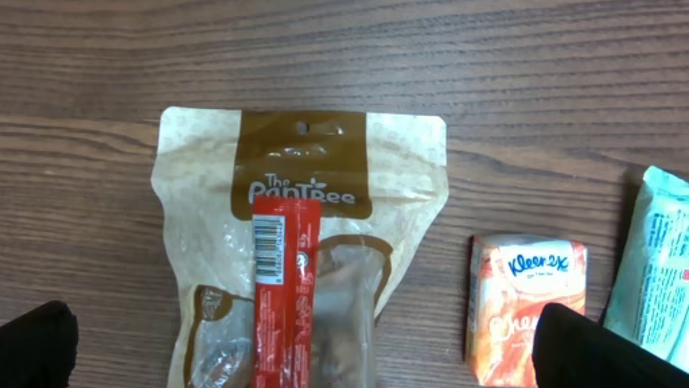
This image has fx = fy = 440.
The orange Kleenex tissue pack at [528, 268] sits 6.6 inches from the gripper's fingertips.
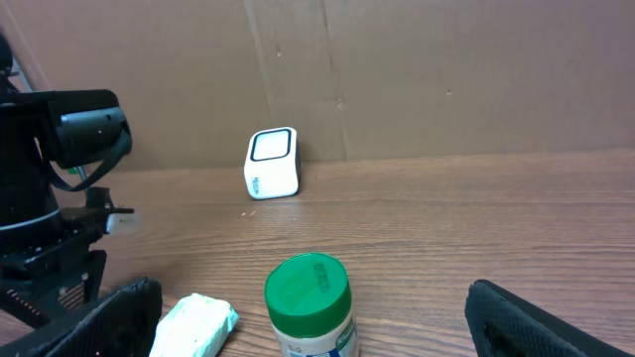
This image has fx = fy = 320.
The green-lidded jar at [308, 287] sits 6.1 inches from the gripper's fingertips.
